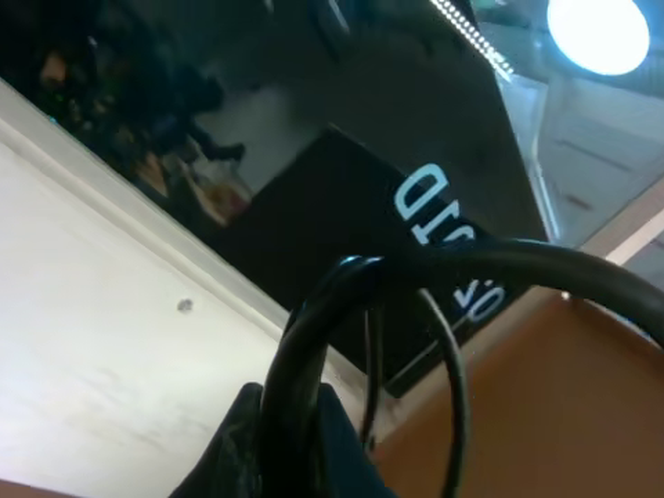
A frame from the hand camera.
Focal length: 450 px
**Question:** Can you tell how far the surface at (536, 169) is from the camera, in inches? Just the number.
**Answer:** 30

**Question:** Not the pixel distance, the real one: how far is the surface at (245, 435) from the surface at (536, 169), in inches? Just the number.
**Answer:** 31

**Question:** depth of the surface at (54, 83)
[inches] Just the number.
**Answer:** 15

**Question:** If you measured straight from the surface at (26, 163) to the surface at (54, 83) with a ruler, what would you get, in inches? Just the number.
**Answer:** 3

